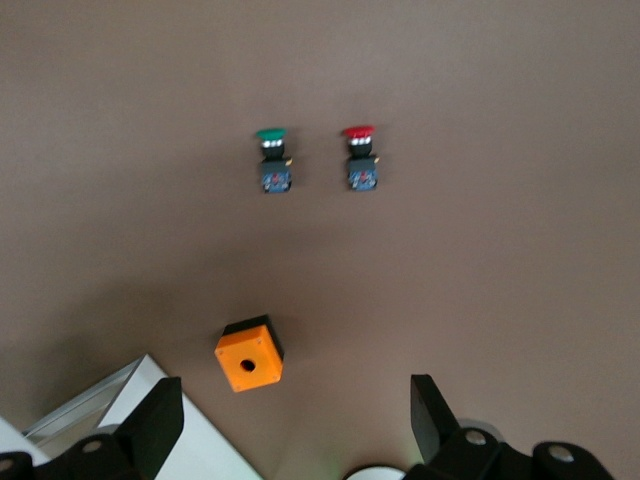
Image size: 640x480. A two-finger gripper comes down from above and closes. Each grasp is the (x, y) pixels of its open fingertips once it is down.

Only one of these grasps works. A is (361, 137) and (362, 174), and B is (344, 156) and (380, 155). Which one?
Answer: B

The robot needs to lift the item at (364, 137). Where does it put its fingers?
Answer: [[340, 159], [384, 156]]

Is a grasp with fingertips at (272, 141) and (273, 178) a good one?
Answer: No

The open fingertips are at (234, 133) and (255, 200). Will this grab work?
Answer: No

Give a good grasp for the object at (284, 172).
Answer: [[255, 161], [299, 159]]

